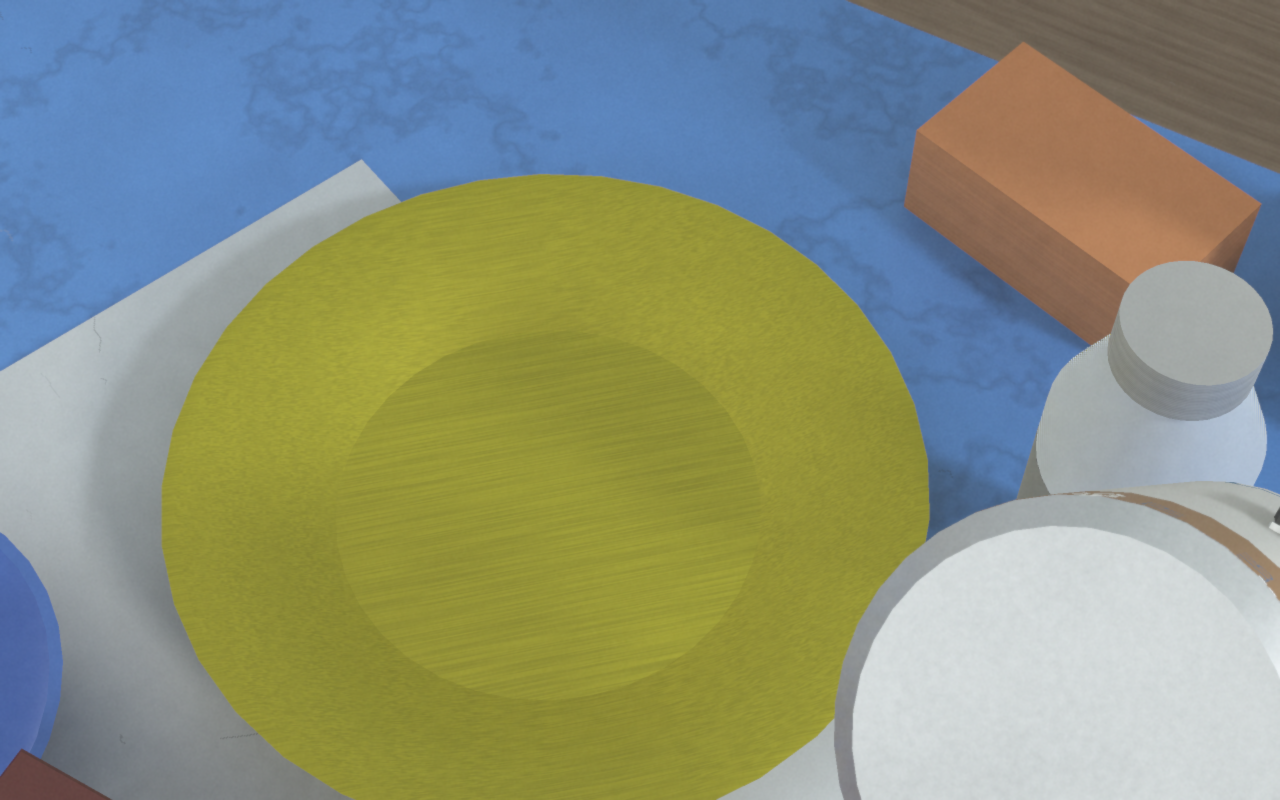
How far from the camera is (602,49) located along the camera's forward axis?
61.7 cm

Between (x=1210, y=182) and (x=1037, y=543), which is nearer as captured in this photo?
(x=1037, y=543)

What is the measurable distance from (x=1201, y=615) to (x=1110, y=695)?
0.62 inches

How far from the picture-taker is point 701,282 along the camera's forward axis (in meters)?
0.554

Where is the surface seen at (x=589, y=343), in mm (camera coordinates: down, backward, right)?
(-15, -554, -14)

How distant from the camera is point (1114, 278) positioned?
1.748 ft

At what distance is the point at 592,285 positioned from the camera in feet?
1.832

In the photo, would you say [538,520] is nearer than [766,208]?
Yes

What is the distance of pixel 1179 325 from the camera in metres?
0.409

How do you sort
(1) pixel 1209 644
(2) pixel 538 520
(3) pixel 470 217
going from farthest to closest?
(3) pixel 470 217 → (2) pixel 538 520 → (1) pixel 1209 644

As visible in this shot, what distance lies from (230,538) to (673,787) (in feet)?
0.418

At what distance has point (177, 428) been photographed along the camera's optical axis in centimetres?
52.2

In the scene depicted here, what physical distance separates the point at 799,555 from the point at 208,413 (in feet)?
0.504

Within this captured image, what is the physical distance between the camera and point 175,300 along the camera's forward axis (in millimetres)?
567

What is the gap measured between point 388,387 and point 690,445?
8.1 centimetres

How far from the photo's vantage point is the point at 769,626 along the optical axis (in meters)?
0.503

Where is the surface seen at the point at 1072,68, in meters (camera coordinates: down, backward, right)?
(-0.239, -1.496, 0.312)
